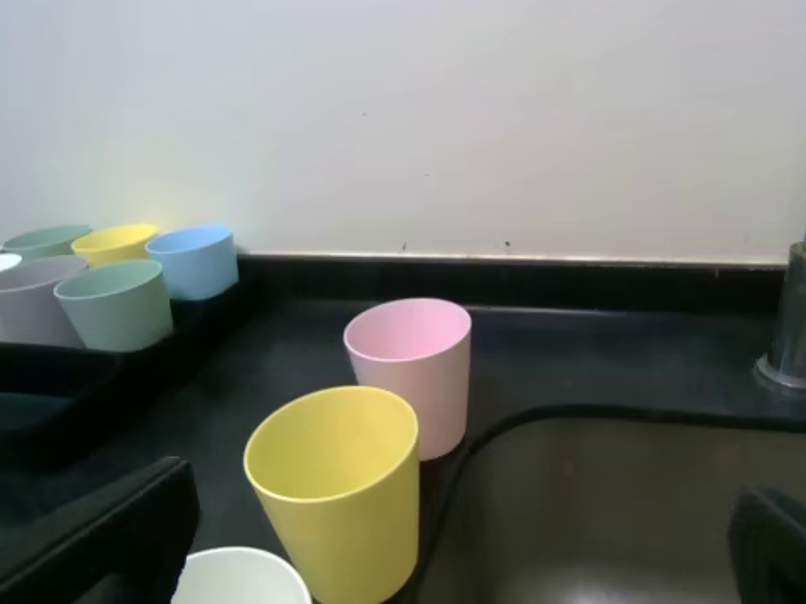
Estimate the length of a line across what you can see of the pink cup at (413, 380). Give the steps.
Physical size ≈ 6.5 cm
Endpoints: (356, 380), (469, 380)
Apparent size = 469 - 356 = 113 px
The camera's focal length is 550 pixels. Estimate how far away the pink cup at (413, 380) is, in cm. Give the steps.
Depth = focal length × physical size / apparent size = 550 × 6.5 / 113 = 31.6 cm
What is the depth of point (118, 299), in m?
0.405
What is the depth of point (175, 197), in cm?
55.6
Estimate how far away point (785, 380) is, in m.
0.376
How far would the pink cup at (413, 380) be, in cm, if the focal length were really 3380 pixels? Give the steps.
Depth = focal length × physical size / apparent size = 3380 × 6.5 / 113 = 194.4 cm
